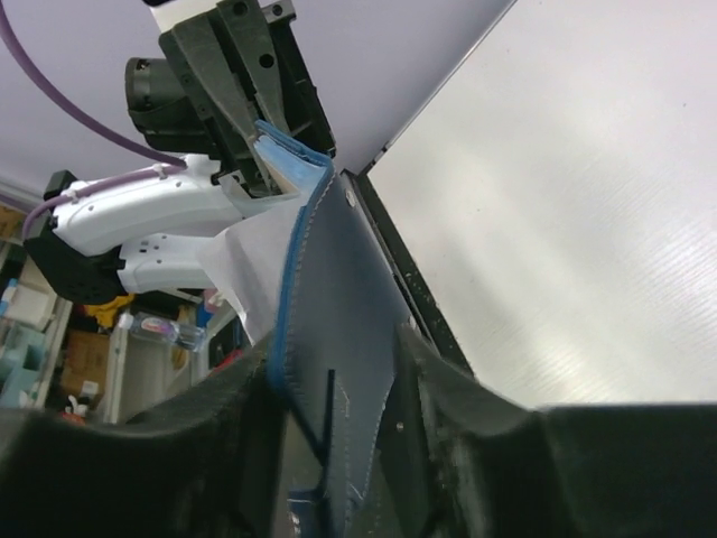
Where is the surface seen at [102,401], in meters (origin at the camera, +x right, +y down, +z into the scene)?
(-1.245, 0.627, 2.092)

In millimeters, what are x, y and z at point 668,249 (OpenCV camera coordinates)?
(262, -19, 372)

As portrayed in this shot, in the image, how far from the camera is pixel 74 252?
43.6 cm

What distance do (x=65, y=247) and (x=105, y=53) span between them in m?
0.325

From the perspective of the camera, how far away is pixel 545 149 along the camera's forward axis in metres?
0.500

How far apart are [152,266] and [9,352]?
200.8 centimetres

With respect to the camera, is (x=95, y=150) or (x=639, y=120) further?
(x=95, y=150)

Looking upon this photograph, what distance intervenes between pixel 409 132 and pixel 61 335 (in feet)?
7.138

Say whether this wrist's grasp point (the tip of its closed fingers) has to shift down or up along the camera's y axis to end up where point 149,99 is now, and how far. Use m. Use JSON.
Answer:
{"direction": "up", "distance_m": 0.144}

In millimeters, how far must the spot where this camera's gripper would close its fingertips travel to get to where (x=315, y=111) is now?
167

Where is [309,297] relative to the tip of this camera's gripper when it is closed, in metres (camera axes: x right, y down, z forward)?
(-0.009, -0.012, -0.024)

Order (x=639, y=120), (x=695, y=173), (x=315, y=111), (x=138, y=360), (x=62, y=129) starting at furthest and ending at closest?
(x=138, y=360)
(x=62, y=129)
(x=639, y=120)
(x=695, y=173)
(x=315, y=111)

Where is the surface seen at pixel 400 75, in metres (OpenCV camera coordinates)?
(0.064, -0.319, 0.713)

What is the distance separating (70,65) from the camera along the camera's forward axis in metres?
0.593

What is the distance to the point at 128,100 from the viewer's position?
315mm

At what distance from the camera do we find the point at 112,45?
588mm

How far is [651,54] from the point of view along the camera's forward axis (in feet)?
1.454

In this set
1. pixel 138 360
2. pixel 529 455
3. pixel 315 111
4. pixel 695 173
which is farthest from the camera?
pixel 138 360

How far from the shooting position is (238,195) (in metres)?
0.389

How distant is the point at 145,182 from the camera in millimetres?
412

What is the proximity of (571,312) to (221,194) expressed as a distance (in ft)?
1.126

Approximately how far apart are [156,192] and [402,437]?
14.66 inches

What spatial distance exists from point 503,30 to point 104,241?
0.586m

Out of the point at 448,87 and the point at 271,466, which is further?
the point at 448,87

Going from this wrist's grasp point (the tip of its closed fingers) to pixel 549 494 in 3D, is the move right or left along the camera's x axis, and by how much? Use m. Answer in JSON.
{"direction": "right", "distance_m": 0.020}

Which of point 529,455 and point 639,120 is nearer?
point 529,455

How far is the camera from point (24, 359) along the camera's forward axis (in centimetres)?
194.5
